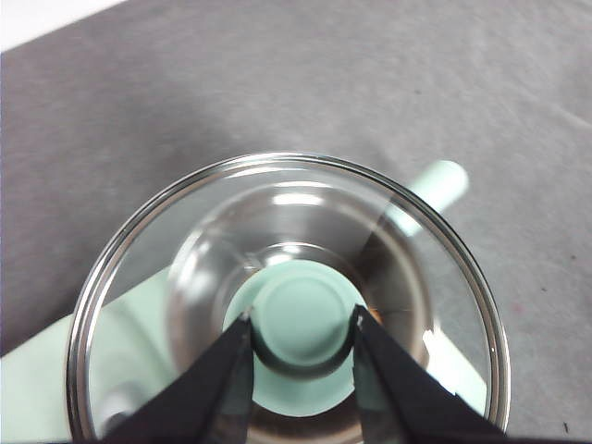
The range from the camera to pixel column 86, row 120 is 42.1 centimeters.
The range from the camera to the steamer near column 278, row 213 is 18.7 centimeters.
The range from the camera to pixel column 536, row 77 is 51.8 centimeters.
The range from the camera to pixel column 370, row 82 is 48.6 centimeters.
